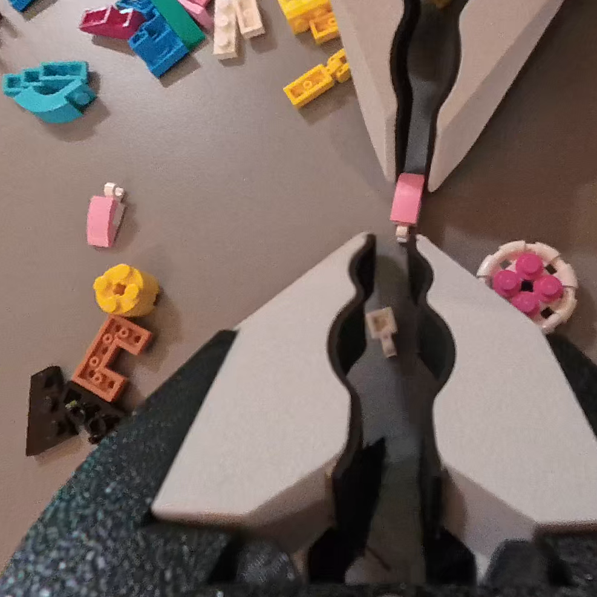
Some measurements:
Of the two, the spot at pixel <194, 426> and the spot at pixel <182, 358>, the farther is the spot at pixel <182, 358>.
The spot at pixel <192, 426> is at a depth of 8.1 cm.
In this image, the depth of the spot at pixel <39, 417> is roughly 17.3 cm.
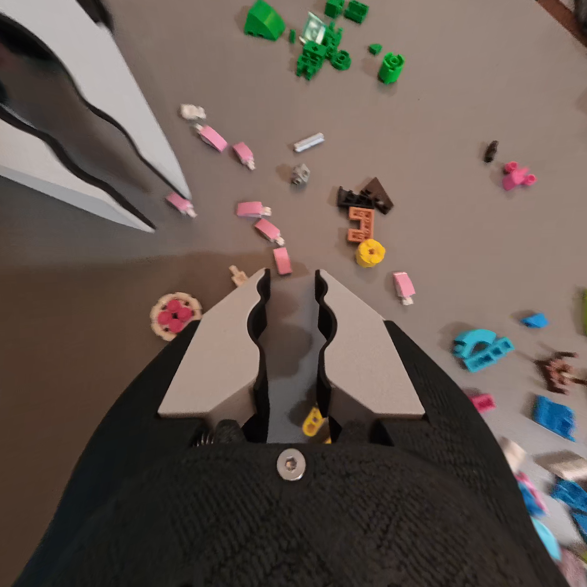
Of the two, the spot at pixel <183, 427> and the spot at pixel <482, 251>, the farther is the spot at pixel <482, 251>.
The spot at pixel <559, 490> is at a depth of 14.0 cm.
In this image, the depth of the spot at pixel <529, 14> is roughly 21.5 cm.
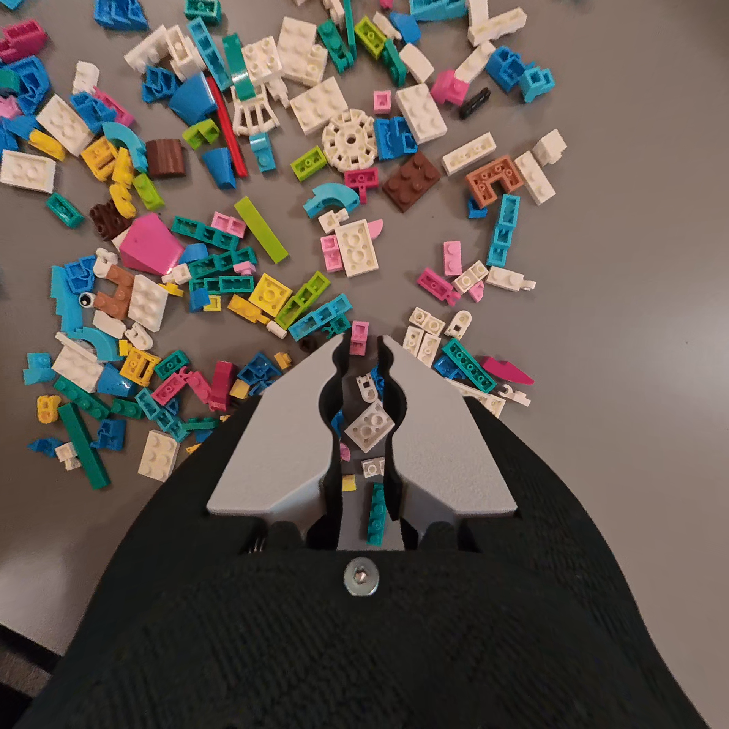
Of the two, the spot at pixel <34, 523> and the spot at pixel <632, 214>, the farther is the spot at pixel <34, 523>.
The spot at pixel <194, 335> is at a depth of 16.0 cm.
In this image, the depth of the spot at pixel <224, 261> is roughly 15.4 cm.
